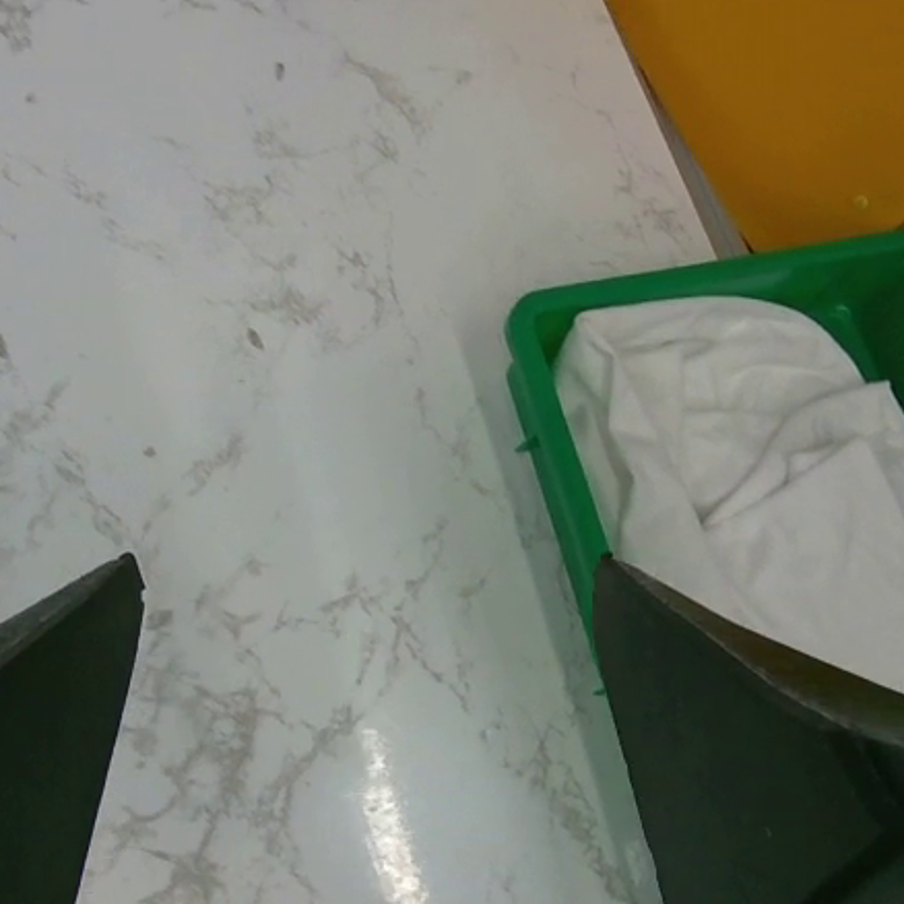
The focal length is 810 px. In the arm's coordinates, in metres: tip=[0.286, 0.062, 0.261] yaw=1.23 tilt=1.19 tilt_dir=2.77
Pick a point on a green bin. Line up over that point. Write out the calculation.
Green bin: at (888, 294)
Going straight down, the gripper lands at: (326, 676)
Offset right in the picture ~ 0.306 m
Offset up in the picture ~ 0.200 m
Picture right, in the arm's axes = (cos(yaw), sin(yaw)) = (cos(1.23), sin(1.23)) = (0.334, 0.942)
Picture up, in the arm's axes = (-sin(yaw), cos(yaw)) = (-0.942, 0.334)
Move = offset right * picture right + offset up * picture up = 0.306 * (0.334, 0.942) + 0.200 * (-0.942, 0.334) = (-0.086, 0.355) m
Goal = tip + move = (0.286, 0.062) + (-0.086, 0.355) = (0.200, 0.417) m
Length of the move = sqrt((-0.086)**2 + 0.355**2) = 0.365 m
Already lined up (within 0.02 m)? 0.365 >= 0.02, so no
